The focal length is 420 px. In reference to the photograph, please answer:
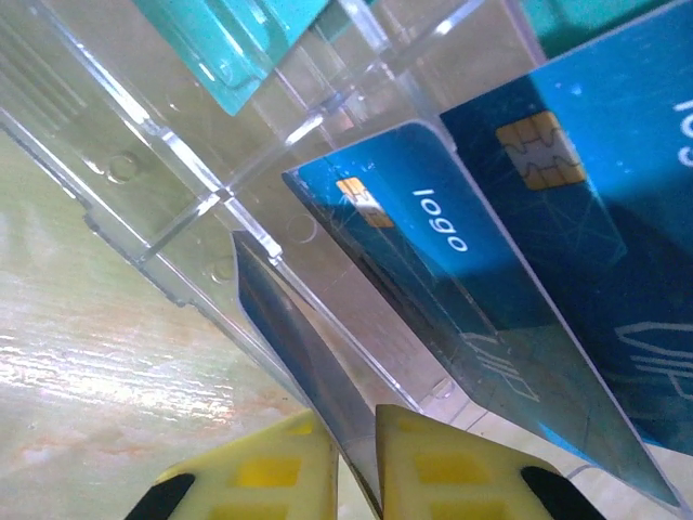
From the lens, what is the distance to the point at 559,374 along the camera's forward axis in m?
0.07

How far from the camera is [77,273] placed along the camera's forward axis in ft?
0.36

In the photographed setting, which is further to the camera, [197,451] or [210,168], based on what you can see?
[197,451]

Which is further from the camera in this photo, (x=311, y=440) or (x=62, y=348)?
(x=62, y=348)

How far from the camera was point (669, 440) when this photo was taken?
0.275 ft

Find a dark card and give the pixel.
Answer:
[292, 347]

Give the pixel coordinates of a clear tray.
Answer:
(164, 206)

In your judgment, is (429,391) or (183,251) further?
(429,391)

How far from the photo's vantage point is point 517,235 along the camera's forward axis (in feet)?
0.22

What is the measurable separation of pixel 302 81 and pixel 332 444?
0.293ft

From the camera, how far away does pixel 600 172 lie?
0.05 meters

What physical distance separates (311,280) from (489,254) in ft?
0.25

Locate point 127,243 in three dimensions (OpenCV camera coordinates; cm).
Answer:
(-5.9, -0.5, 11.2)

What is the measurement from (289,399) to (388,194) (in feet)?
0.30

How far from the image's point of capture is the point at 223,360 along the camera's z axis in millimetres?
127

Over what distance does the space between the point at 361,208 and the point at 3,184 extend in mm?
90

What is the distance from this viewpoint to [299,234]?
0.403ft

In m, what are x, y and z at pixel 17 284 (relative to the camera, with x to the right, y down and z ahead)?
(-0.086, 0.006, 0.108)

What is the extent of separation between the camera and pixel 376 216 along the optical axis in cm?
7.4
